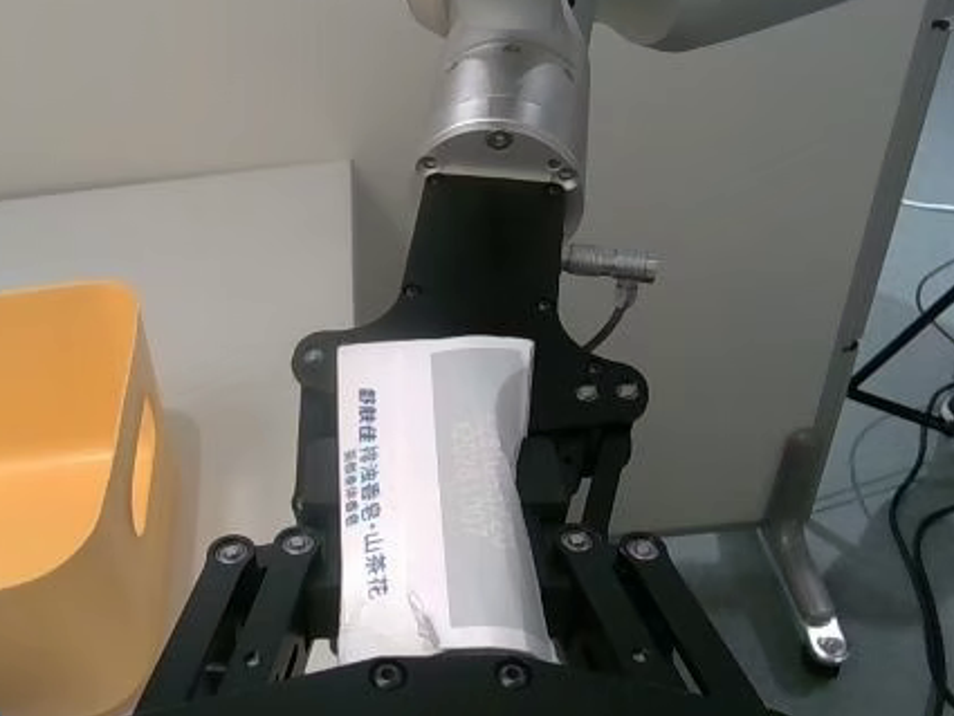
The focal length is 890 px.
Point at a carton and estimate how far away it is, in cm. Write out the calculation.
Pixel: (438, 488)
Opposite edges: (340, 501), (520, 499)
Size in the image = sqrt((520 - 340)^2 + (501 - 499)^2) = 180 px
Actual size ≈ 3.0 cm
Distance = focal length * actual size / size in the image = 890 * 3.0 / 180 = 14.8 cm
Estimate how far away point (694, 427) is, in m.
1.233
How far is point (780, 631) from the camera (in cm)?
136.0
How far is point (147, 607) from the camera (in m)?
0.411
